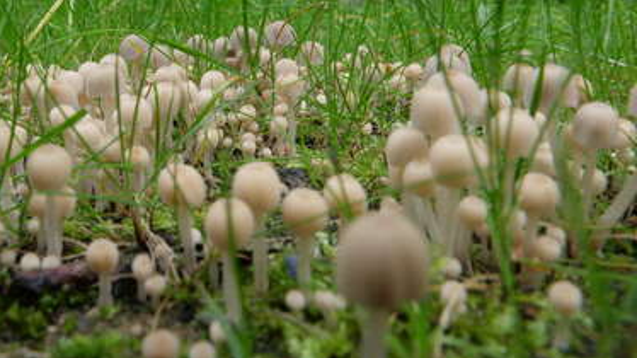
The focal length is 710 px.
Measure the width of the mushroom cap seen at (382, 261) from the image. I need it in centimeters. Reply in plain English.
The width of the mushroom cap seen at (382, 261) is 1.3 cm.
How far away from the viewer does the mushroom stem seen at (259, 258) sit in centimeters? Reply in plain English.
The camera depth at the mushroom stem seen at (259, 258) is 13.6 cm.
